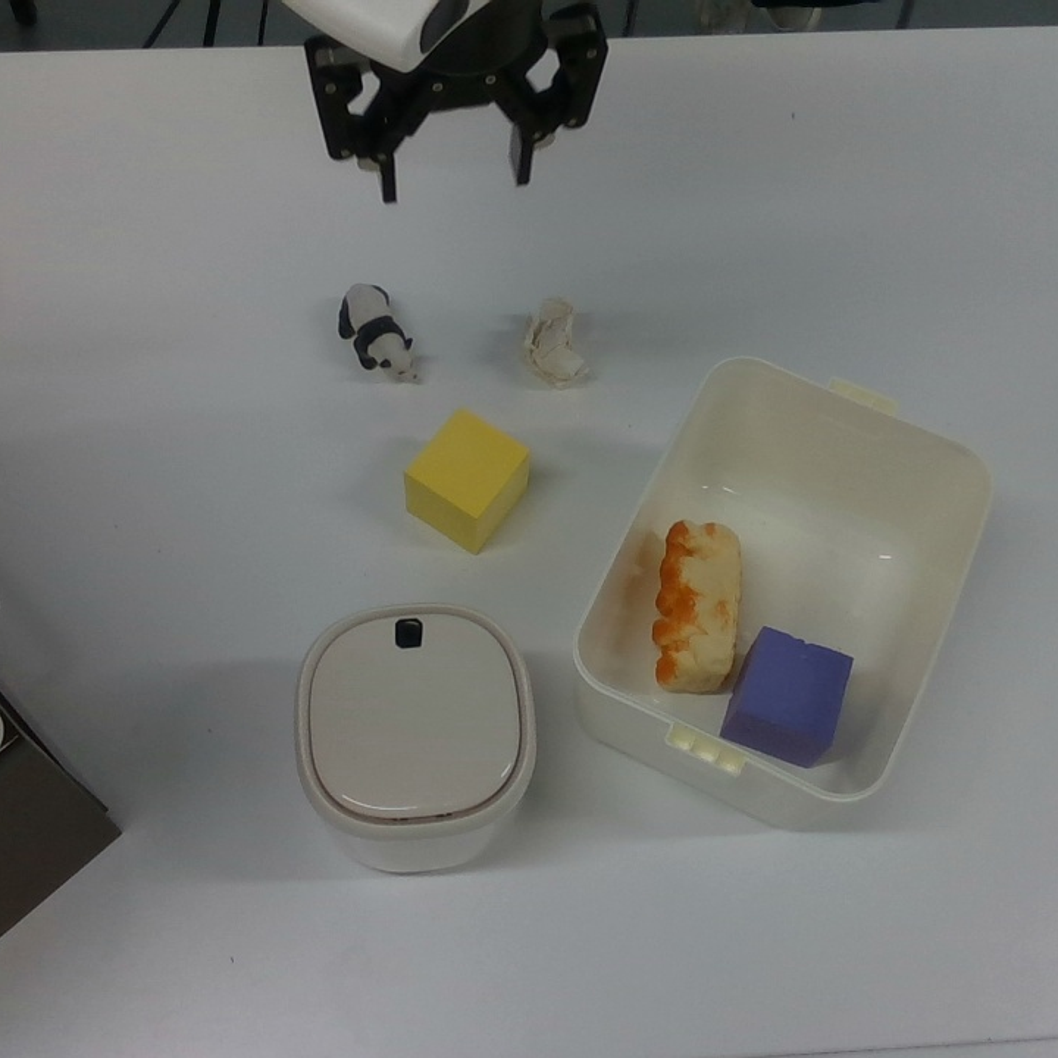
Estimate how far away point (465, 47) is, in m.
0.563
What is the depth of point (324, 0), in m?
0.495
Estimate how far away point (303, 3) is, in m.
0.501
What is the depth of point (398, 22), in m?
0.490
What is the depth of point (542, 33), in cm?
61.4
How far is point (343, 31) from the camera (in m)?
0.500
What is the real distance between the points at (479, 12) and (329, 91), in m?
0.094
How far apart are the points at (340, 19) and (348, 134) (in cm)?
14.5
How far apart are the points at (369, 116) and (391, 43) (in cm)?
16.9
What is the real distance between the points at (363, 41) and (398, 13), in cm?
1.8
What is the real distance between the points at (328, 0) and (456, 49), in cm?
8.4
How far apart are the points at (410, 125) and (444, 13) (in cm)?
13.2
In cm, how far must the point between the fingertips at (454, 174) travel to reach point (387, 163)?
5.1
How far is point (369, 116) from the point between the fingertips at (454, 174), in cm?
6.6
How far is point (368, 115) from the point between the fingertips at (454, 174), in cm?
6.7
